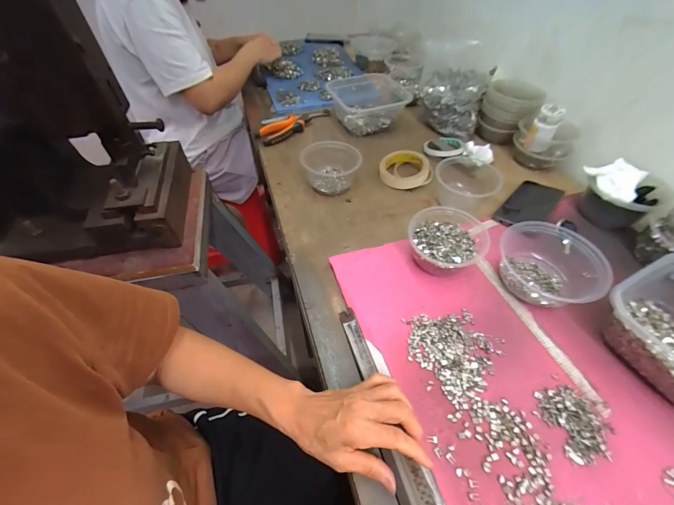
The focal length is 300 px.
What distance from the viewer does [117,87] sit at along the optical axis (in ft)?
1.480

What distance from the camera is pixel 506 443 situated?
0.320m

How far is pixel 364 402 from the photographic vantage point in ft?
1.008

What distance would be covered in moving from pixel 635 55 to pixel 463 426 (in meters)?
0.748

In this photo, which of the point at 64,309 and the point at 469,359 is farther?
the point at 469,359

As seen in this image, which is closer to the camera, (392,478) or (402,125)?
(392,478)

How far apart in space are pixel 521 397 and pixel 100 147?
2.544 feet

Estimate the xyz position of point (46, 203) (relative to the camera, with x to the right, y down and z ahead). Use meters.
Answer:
(-0.467, -0.080, 0.481)

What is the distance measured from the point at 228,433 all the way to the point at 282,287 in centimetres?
74.0

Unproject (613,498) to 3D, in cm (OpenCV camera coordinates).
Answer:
(27.1, 24.1, 29.2)

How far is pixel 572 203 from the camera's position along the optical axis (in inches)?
22.07

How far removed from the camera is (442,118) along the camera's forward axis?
69.7 centimetres

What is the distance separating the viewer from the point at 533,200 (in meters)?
0.661

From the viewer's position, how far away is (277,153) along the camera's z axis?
26.70 inches

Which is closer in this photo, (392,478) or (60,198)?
(392,478)

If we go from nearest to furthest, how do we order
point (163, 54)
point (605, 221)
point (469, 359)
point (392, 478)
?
point (392, 478) < point (469, 359) < point (605, 221) < point (163, 54)

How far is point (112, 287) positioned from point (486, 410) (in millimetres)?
413

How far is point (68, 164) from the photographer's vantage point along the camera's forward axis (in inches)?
21.18

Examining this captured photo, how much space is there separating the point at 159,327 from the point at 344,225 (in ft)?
1.060

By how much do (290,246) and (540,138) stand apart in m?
0.538

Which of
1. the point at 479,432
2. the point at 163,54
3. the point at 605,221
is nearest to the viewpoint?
the point at 479,432

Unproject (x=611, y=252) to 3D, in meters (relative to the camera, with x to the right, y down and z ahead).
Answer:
(0.493, 0.000, 0.537)

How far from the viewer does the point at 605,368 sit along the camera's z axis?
37.8cm
